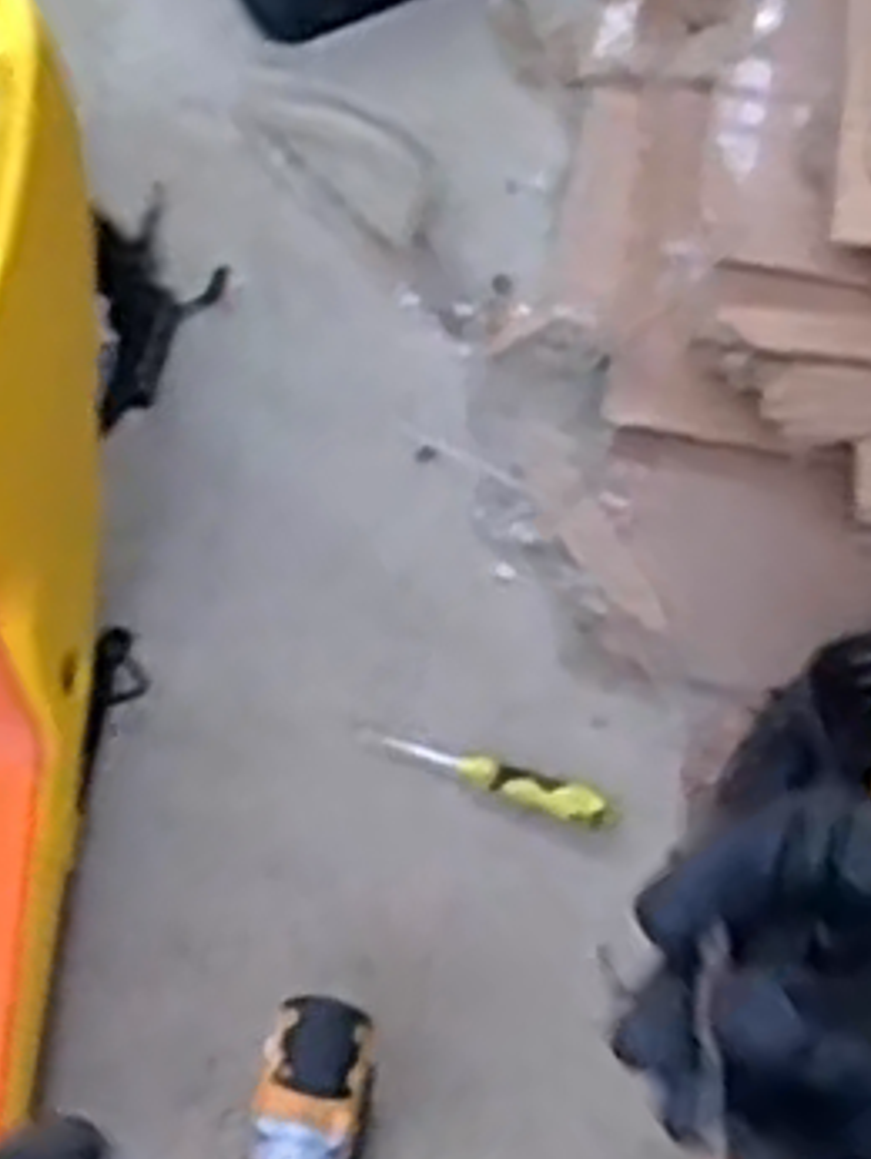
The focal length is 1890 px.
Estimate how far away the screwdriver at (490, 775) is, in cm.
143.2
